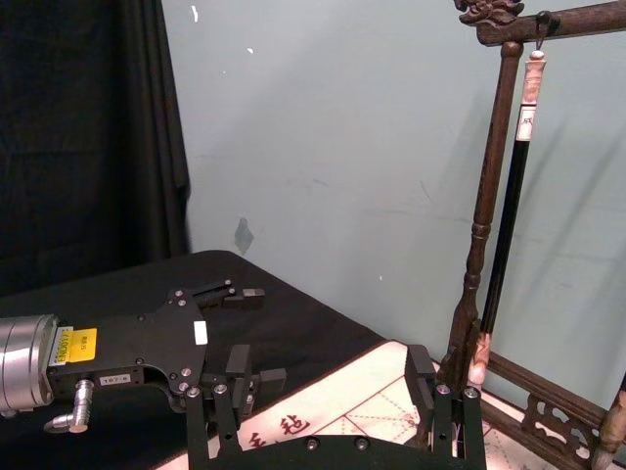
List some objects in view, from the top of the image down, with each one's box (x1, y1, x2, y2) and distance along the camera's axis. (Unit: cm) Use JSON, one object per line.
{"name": "black curtain", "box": [0, 0, 189, 296], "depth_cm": 84.1}
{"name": "brown wooden brush stand", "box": [438, 0, 626, 470], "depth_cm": 24.1}
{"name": "calligraphy brush", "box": [469, 44, 546, 388], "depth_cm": 21.3}
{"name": "white calligraphy mat", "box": [158, 341, 556, 470], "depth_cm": 40.1}

